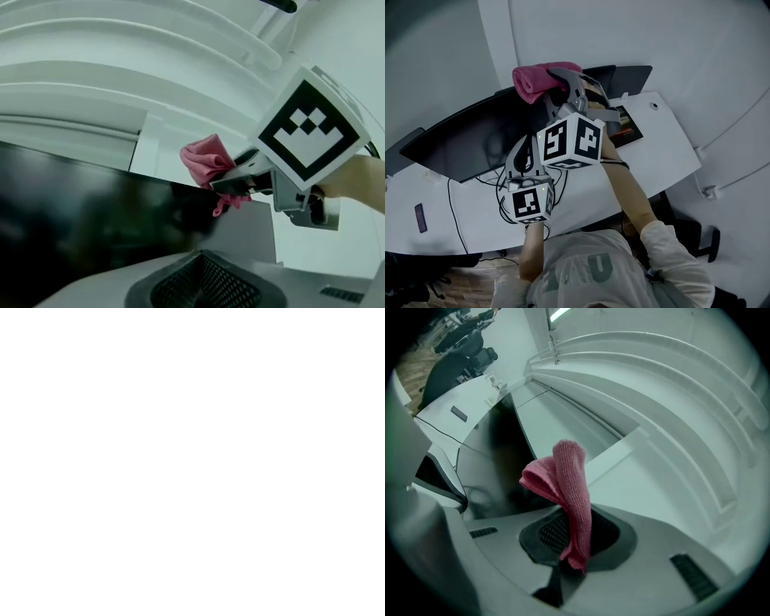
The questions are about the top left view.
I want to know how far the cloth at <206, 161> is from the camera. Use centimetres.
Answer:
About 18.2 centimetres.
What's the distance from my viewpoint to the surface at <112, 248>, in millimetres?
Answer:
105 millimetres.
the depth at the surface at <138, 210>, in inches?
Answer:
Close to 5.5 inches.
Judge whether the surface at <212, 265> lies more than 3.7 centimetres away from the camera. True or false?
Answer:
True
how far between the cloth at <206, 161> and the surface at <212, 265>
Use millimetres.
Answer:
Best guess: 128 millimetres.
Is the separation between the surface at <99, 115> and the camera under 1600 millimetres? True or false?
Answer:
True
